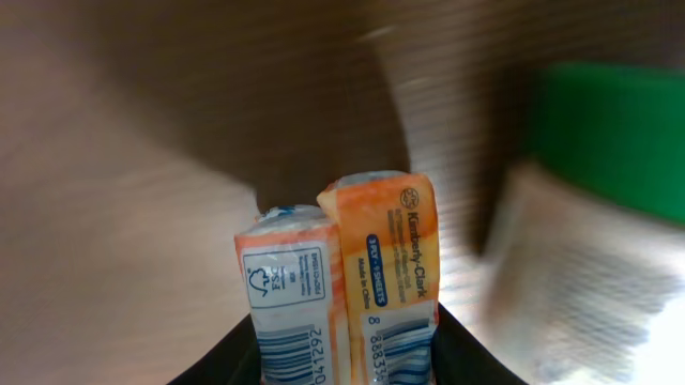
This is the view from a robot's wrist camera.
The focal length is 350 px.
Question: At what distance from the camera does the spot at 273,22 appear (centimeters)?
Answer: about 9.4 centimeters

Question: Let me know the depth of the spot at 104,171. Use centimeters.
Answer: about 10.9 centimeters

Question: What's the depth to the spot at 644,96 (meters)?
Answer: about 0.085 meters

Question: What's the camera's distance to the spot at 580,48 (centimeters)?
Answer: about 10.1 centimeters

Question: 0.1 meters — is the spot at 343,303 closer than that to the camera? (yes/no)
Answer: yes

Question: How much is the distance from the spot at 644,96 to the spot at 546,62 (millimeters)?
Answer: about 27 millimeters

